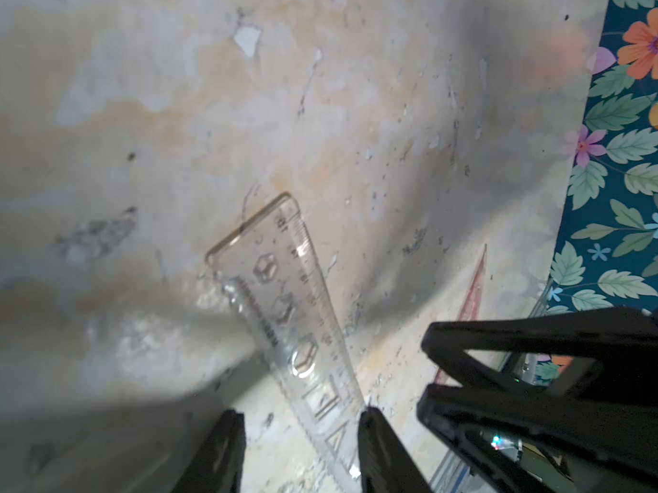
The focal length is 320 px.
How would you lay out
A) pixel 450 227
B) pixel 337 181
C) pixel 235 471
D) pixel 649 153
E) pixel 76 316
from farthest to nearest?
pixel 649 153, pixel 450 227, pixel 337 181, pixel 235 471, pixel 76 316

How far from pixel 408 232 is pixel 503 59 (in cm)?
13.8

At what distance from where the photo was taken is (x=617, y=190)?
22.77 inches

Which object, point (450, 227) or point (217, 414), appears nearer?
point (217, 414)

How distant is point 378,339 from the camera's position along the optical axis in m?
0.158

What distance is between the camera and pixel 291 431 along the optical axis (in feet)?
0.394

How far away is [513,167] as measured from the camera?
0.933 feet

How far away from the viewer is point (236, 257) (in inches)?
3.39

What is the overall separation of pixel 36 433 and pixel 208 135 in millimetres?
67

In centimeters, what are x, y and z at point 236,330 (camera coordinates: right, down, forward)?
(-2.7, 2.3, 9.1)

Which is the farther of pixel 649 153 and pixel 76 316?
pixel 649 153

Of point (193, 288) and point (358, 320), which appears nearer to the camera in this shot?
point (193, 288)

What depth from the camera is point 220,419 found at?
0.276 feet

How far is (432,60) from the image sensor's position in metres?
0.144

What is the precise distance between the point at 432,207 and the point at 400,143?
0.049 meters

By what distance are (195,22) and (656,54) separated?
699 mm

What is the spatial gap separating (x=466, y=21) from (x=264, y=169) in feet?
0.460

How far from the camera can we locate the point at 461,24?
0.158m

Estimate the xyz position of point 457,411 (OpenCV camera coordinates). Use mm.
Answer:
(44, 54, 116)

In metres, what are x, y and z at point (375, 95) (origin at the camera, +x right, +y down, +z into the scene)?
(0.016, -0.052, 0.118)

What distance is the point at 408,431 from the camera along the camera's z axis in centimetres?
8.2

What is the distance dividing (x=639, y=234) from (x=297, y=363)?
2.310ft

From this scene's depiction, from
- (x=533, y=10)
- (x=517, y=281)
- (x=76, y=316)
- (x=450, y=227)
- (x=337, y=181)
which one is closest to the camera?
(x=76, y=316)
